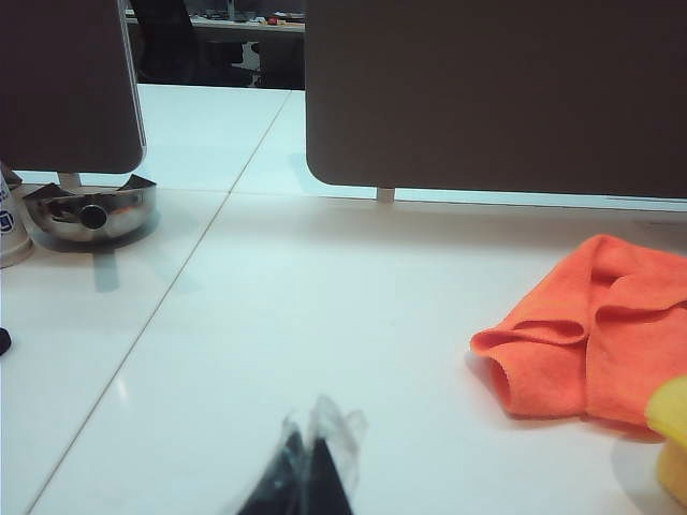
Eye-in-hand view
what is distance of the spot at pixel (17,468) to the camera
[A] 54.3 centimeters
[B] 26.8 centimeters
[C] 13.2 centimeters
[B]
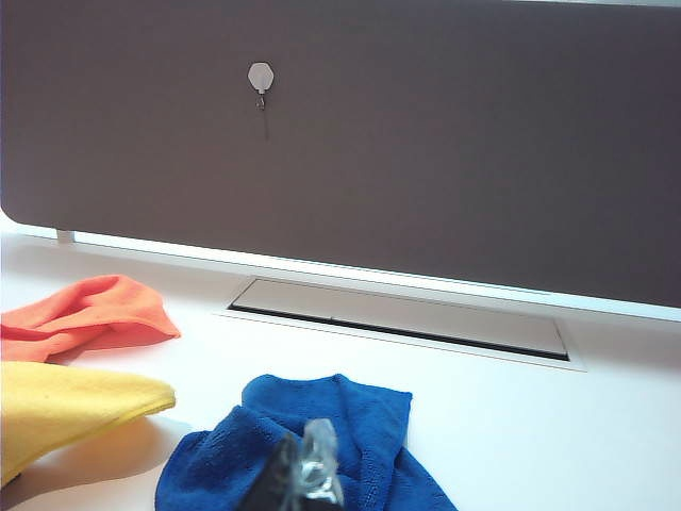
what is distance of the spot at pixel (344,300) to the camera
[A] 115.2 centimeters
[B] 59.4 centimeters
[B]
